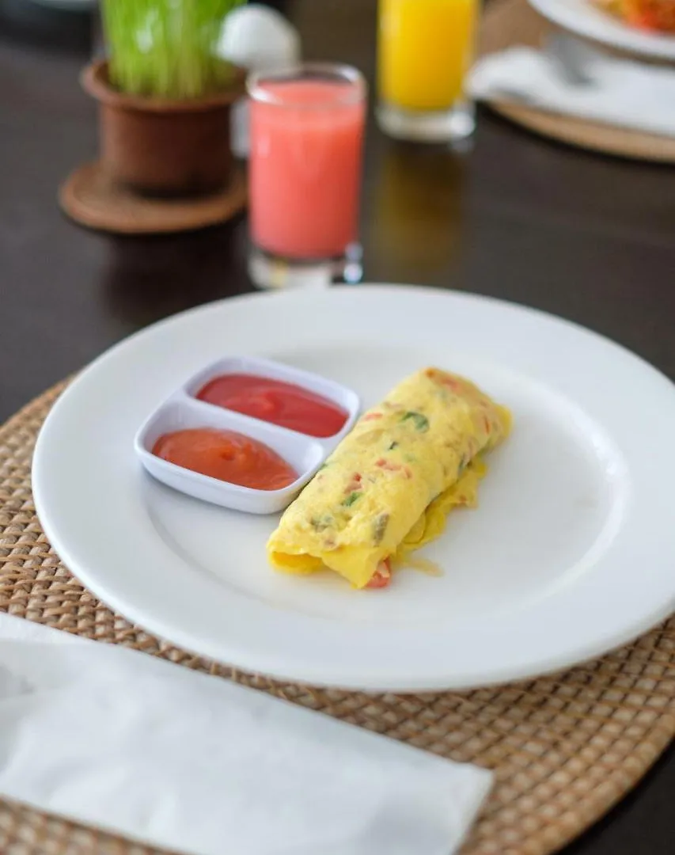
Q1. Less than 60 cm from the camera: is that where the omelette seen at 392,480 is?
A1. Nope

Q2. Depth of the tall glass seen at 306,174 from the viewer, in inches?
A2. 39 in

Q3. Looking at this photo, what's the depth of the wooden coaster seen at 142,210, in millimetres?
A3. 1064 mm

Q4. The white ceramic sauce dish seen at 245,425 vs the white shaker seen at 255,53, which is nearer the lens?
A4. The white ceramic sauce dish

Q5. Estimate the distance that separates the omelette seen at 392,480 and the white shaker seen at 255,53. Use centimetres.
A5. 42 cm

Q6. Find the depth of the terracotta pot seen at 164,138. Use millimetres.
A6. 1038 mm

